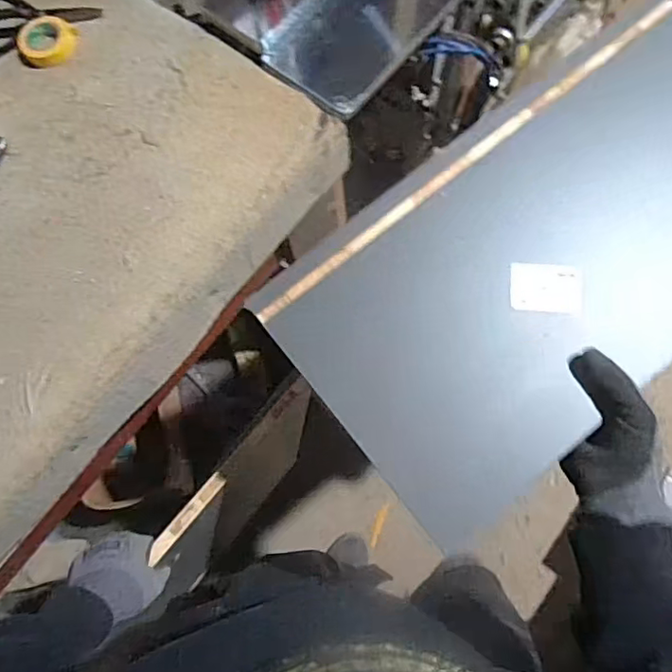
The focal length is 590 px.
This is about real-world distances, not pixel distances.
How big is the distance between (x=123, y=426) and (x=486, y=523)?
1148 mm

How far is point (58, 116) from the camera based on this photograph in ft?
2.400

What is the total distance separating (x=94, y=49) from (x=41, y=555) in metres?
0.857

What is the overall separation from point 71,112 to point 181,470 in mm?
659

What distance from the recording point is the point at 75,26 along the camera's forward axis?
757mm

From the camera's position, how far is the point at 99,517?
1.145 metres

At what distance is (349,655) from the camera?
363 millimetres

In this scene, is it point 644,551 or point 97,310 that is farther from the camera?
point 97,310

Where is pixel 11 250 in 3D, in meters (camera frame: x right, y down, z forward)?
(-0.371, -0.096, 0.680)

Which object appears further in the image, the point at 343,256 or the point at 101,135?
the point at 101,135

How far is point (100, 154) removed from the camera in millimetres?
715

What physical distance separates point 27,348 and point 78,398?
0.084 metres

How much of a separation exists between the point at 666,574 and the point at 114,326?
0.567 meters

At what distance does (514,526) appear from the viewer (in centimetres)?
151.1

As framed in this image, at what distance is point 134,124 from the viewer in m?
0.719

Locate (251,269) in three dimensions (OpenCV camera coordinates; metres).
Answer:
(-0.105, -0.080, 0.731)

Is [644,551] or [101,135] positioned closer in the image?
[644,551]

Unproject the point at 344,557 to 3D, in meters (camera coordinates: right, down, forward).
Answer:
(0.021, 0.528, 1.376)

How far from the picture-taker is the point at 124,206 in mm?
688

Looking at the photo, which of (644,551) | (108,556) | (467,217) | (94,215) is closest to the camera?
(644,551)

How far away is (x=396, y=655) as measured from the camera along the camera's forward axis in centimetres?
37.7

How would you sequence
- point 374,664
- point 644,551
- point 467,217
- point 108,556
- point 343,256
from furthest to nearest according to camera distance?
point 467,217
point 108,556
point 343,256
point 644,551
point 374,664

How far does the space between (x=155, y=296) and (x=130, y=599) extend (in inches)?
12.41
